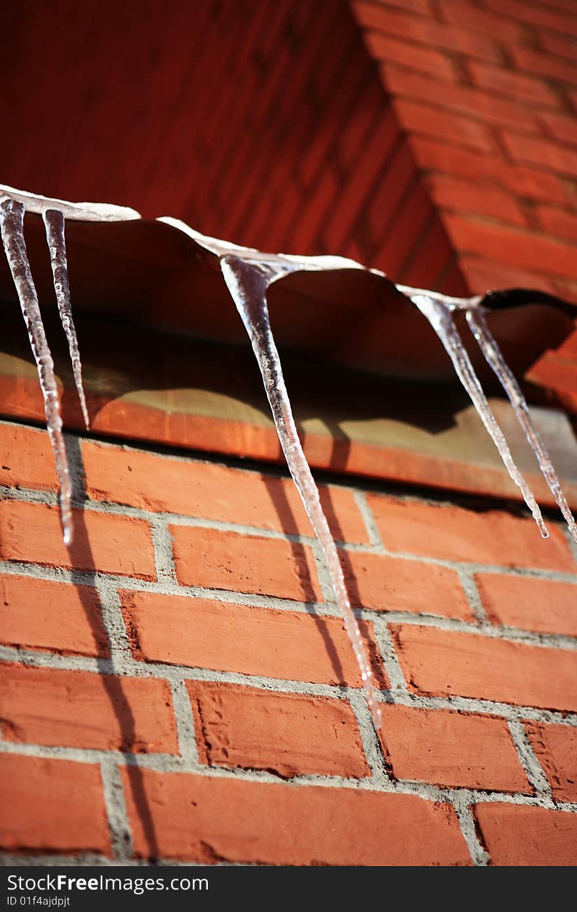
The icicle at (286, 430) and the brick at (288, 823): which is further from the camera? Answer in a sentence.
It would be the icicle.
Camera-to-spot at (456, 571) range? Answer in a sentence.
It's 1144 mm away.
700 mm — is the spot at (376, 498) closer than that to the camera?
No.
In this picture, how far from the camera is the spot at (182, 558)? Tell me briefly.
1034 mm.
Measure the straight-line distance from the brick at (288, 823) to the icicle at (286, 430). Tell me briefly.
Roughly 313 mm.
